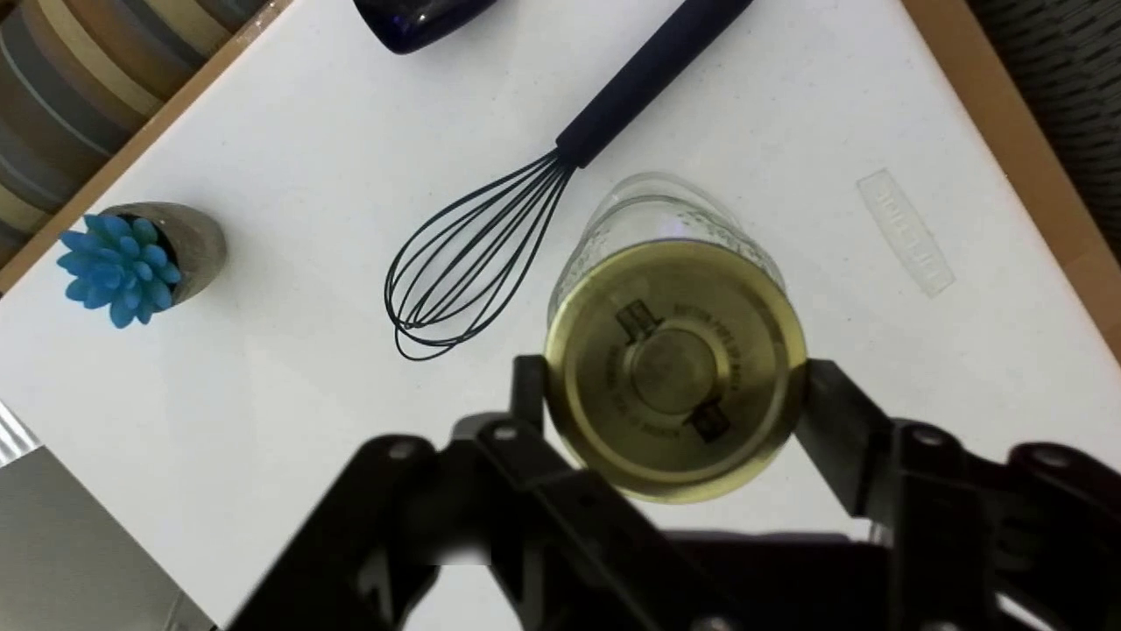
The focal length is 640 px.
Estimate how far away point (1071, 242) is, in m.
0.371
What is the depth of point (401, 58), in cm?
35.7
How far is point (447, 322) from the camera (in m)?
0.398
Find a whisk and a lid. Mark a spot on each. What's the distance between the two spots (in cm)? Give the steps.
Whisk: at (461, 264), depth ≈ 38.6 cm
Lid: at (675, 344), depth ≈ 15.4 cm
Gap across the image ≈ 9.6 cm
Depth gap = 38.6 − 15.4 = 23.2 cm
Straight-line distance = √(gap across the image² + depth gap²) = √(9.6² + 23.2²) = 25.1 cm
